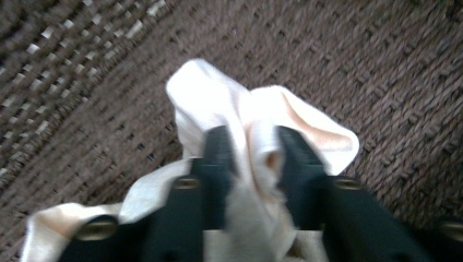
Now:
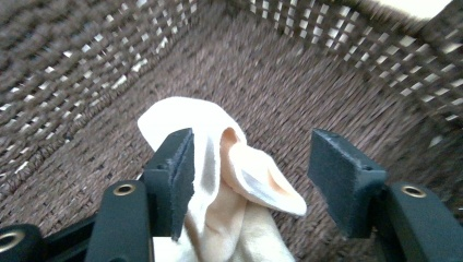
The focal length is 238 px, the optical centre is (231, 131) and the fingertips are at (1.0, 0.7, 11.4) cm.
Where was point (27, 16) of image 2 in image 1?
out of view
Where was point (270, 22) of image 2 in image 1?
out of view
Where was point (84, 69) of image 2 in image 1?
[92, 12]
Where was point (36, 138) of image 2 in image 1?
[51, 95]
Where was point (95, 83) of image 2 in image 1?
[107, 31]
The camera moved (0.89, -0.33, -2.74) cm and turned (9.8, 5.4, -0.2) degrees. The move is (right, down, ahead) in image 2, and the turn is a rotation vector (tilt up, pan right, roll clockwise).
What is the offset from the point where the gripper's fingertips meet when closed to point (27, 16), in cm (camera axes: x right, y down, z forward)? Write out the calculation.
Match in image 1: out of view, so can't triangulate
Estimated depth ~ 13.0 cm
Right of the camera = (x - centre x) * depth / focal length = (27 - 231) * 13.0 / 238 = -11.1 cm
Down from the camera = (y - centre y) * depth / focal length = (16 - 131) * 13.0 / 238 = -6.3 cm
From the fingertips = (right, down, depth) - fingertips = (-11.1, -6.3, 13.0) - (1.0, 0.7, 11.4) = (-12.1, -7.0, 1.6) cm
Between the fingers? no
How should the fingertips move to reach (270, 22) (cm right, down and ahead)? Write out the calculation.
Match in image 1: out of view, so can't triangulate
Estimated depth ~ 20.6 cm
Right of the camera = (x - centre x) * depth / focal length = (270 - 231) * 20.6 / 238 = 3.4 cm
Down from the camera = (y - centre y) * depth / focal length = (22 - 131) * 20.6 / 238 = -9.4 cm
From the fingertips = (right, down, depth) - fingertips = (3.4, -9.4, 20.6) - (1.0, 0.7, 11.4) = (2.4, -10.1, 9.2) cm
Between the fingers? no
